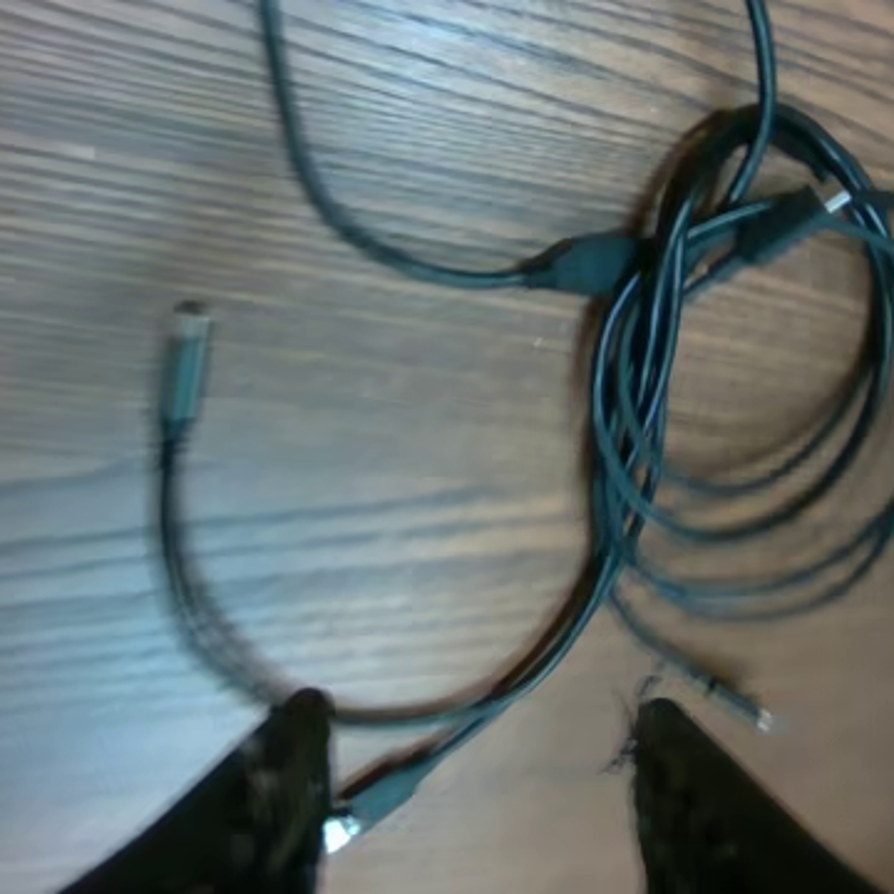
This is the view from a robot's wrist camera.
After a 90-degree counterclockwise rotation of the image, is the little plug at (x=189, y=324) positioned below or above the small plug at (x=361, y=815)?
Below.
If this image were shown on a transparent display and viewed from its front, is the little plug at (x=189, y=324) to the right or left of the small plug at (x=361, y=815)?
Left.
